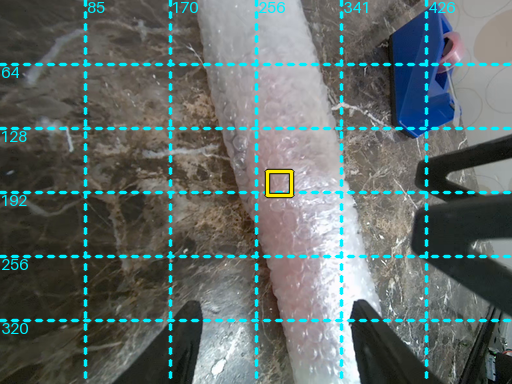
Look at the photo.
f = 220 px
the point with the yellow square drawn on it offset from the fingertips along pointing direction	0.052 meters.
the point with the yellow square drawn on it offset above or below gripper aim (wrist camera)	Up: 0.033 meters.
